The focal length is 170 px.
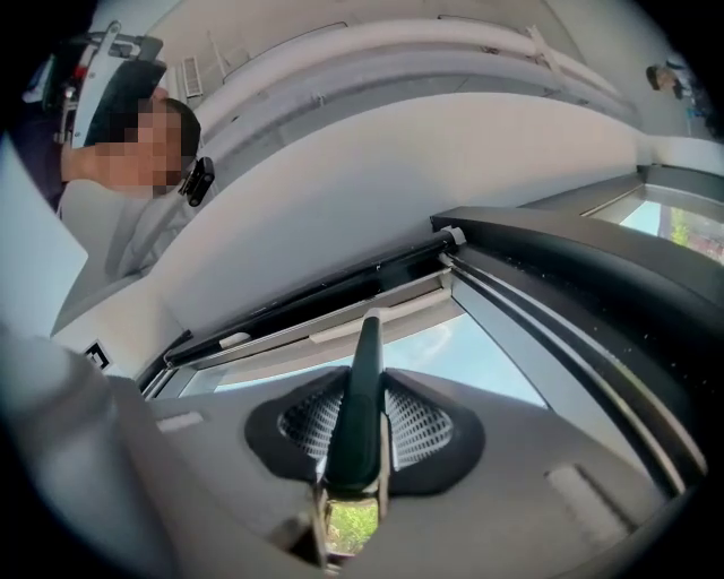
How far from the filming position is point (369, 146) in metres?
0.273

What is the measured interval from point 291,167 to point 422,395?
396 mm

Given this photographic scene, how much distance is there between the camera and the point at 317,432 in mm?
71

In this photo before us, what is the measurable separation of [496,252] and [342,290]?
0.652ft

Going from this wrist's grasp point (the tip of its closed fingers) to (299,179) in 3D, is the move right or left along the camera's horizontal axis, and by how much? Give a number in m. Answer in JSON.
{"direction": "left", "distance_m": 0.126}

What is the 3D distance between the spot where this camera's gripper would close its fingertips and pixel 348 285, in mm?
143

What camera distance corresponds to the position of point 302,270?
0.367 meters

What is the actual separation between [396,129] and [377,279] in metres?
0.299

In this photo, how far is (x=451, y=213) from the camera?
282 mm

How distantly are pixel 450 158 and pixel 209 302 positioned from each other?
703 millimetres

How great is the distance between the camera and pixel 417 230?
340mm

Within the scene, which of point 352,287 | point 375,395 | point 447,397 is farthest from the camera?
point 352,287

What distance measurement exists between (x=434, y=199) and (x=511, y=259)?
232 millimetres

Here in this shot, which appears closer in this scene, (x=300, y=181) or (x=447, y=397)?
(x=447, y=397)

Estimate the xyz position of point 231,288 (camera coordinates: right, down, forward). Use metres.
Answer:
(-0.351, 0.003, 0.378)

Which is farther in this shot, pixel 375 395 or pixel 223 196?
pixel 223 196

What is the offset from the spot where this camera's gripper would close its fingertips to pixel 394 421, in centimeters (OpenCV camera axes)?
(2.3, 2.7, -1.9)

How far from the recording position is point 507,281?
12.2 cm

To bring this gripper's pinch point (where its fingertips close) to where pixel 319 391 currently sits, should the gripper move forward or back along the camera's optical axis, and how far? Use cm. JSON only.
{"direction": "back", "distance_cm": 3.4}

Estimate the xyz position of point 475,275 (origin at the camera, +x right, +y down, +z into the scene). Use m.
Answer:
(0.116, -0.013, 0.164)

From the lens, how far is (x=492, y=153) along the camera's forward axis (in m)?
0.270

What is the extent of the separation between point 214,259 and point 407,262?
0.455m

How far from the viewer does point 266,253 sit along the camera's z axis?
347 millimetres

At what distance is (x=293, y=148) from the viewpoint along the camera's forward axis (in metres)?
0.266

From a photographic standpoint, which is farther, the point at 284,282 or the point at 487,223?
the point at 284,282

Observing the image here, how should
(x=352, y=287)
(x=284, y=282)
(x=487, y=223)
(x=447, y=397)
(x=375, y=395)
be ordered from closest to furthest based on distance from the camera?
(x=447, y=397) < (x=375, y=395) < (x=487, y=223) < (x=352, y=287) < (x=284, y=282)

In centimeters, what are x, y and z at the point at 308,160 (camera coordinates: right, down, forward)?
(-11.3, -24.7, 27.8)
